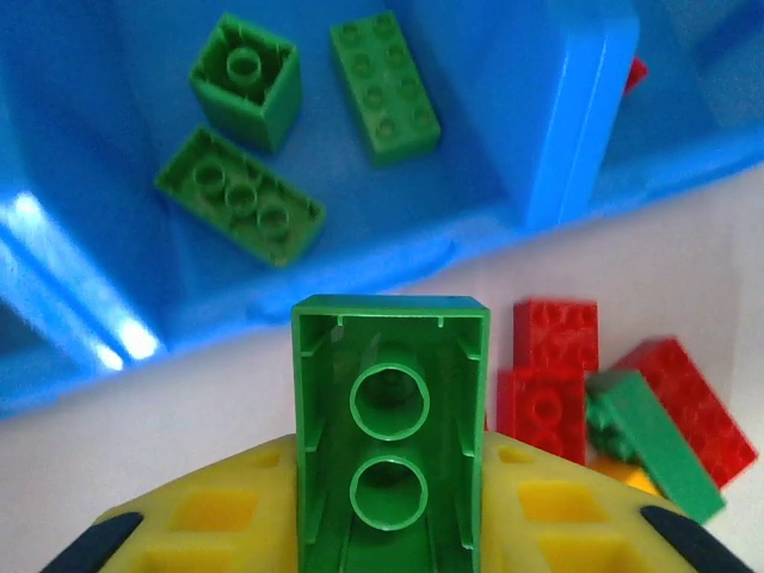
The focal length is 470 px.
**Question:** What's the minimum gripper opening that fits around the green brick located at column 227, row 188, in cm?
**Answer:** From the image, the width of the green brick located at column 227, row 188 is estimated at 3.2 centimeters.

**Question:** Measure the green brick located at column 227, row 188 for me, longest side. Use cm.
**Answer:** The length of the green brick located at column 227, row 188 is about 6.5 centimeters.

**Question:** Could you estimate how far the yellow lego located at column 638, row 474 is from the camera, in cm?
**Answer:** Along the camera's viewing axis, the yellow lego located at column 638, row 474 is 18.6 centimeters out.

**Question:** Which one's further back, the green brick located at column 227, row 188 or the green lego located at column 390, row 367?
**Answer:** As for the green brick located at column 227, row 188 and the green lego located at column 390, row 367, the farther away is the green brick.

